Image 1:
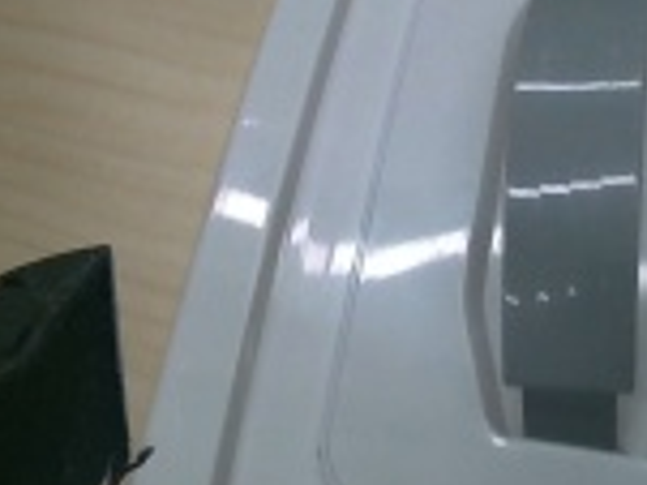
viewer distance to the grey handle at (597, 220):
0.164 meters
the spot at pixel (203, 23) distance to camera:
0.252 meters
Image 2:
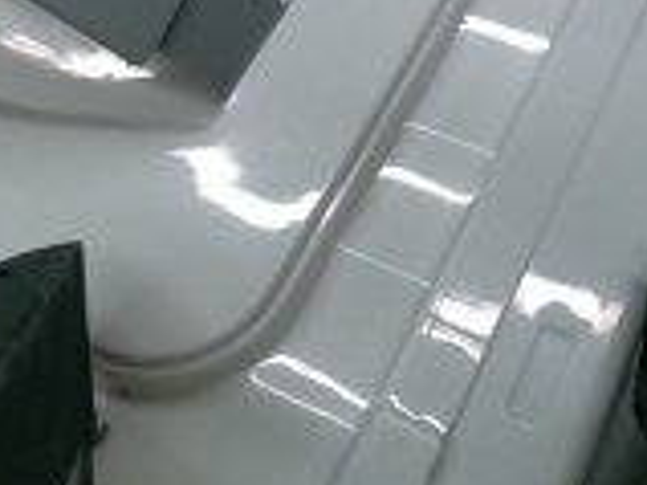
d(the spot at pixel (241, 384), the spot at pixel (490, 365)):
0.027 meters
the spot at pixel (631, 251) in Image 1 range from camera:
0.163 meters
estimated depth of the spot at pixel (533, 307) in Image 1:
0.168 meters
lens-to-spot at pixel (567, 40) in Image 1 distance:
0.178 meters
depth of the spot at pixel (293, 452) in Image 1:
0.194 meters
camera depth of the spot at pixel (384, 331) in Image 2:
0.098 meters
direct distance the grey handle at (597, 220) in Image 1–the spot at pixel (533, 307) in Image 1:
0.019 meters
